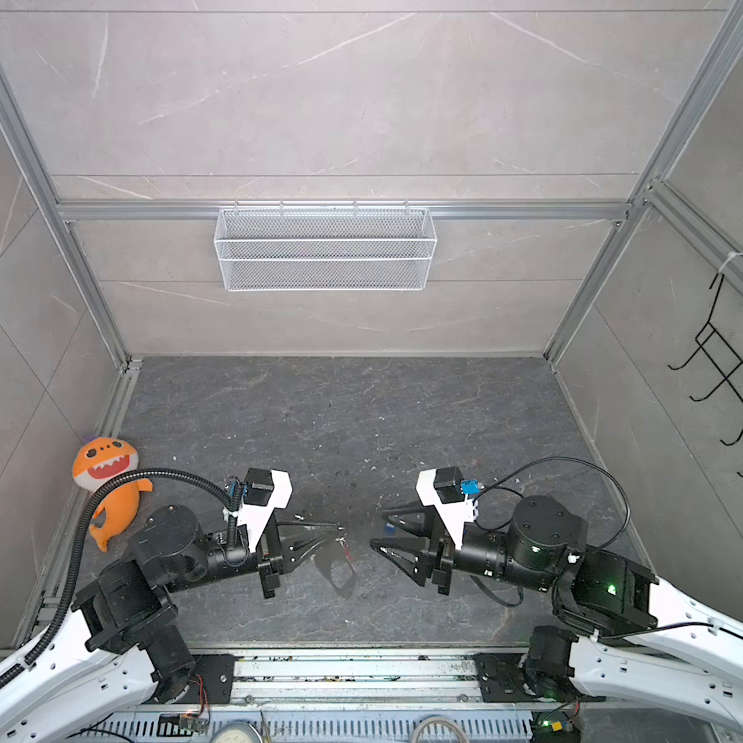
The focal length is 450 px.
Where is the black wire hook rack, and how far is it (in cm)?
(735, 373), 73.3 cm
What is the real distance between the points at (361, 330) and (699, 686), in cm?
91.1
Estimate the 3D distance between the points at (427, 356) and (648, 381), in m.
0.491
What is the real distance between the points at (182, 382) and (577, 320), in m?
1.022
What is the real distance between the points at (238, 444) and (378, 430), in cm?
33.3
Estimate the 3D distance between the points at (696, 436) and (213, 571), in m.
0.878
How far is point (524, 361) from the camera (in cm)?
123.6
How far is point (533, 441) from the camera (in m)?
1.064
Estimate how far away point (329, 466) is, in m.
1.018
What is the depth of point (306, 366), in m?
1.213
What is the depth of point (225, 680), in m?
0.745
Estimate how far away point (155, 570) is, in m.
0.458
